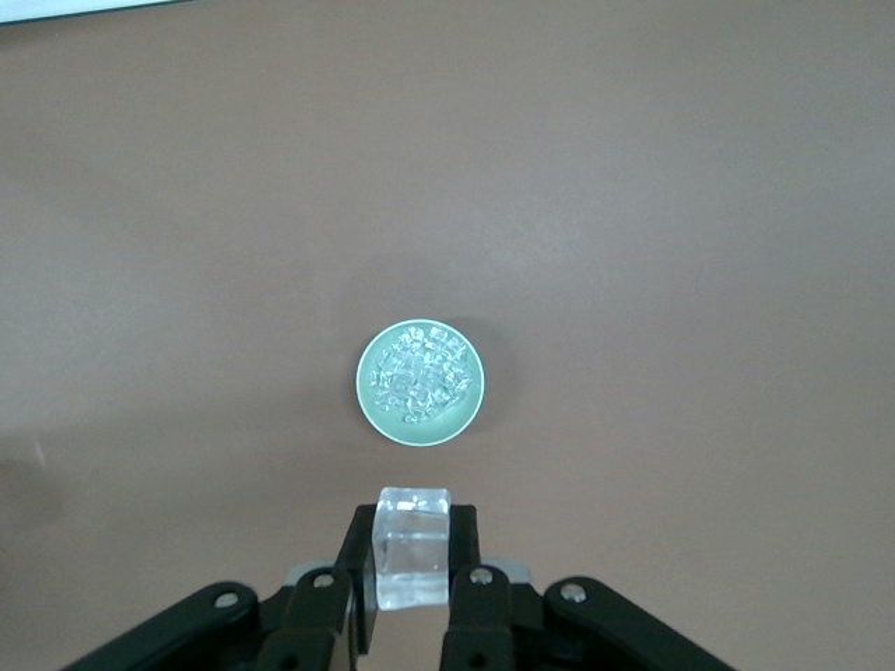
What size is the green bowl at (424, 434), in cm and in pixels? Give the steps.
Physical size ~ 13.7 cm
Edge pixels: (420, 319), (420, 446)
Size in pixels = 446 - 319 = 127 px
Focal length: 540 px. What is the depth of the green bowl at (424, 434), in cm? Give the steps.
Depth = focal length * physical size / size in pixels = 540 * 13.7 / 127 = 58.3 cm
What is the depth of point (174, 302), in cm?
61.5
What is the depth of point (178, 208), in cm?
60.7
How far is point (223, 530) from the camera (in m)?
0.634
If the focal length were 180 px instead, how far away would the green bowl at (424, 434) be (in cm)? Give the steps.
Depth = focal length * physical size / size in pixels = 180 * 13.7 / 127 = 19.4 cm
